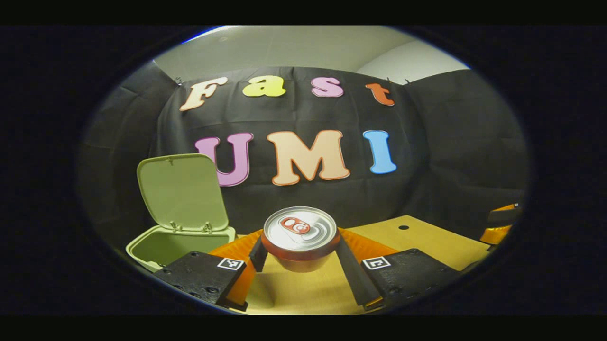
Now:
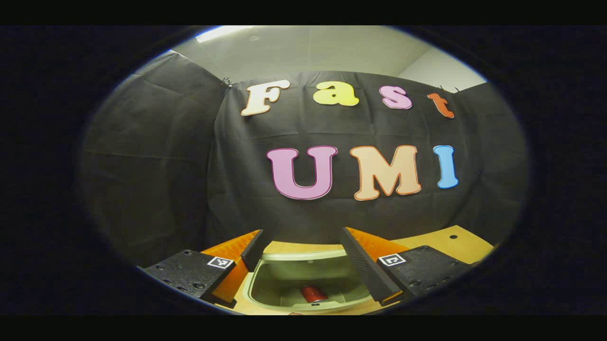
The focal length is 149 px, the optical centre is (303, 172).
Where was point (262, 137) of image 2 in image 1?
[193, 128]
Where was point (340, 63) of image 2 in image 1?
[293, 61]
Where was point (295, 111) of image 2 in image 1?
[223, 103]
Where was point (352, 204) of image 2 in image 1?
[273, 190]
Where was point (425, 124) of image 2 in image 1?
[355, 111]
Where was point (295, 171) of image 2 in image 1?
[217, 158]
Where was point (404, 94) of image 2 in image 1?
[337, 83]
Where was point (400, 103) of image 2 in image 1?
[330, 91]
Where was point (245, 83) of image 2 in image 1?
[192, 81]
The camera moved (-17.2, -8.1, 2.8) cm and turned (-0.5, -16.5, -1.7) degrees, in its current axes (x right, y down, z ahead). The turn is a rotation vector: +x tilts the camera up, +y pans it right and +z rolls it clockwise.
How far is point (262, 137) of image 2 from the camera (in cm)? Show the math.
In image 1: (193, 128)
Lens distortion: too large to triangulate
Estimated depth ≈ 69.4 cm
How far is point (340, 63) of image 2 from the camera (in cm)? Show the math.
In image 1: (293, 61)
Lens distortion: too large to triangulate
Estimated depth ≈ 167.3 cm
